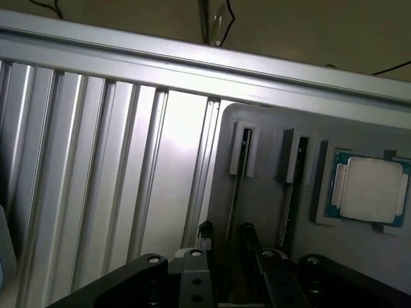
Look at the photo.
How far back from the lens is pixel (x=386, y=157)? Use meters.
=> 0.174 m
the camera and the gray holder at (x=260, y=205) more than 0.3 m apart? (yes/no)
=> no
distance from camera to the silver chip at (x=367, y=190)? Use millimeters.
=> 168 mm
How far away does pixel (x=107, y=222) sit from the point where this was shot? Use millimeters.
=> 190 mm
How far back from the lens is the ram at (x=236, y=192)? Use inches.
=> 7.2 in
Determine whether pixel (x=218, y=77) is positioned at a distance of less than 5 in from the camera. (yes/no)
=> no
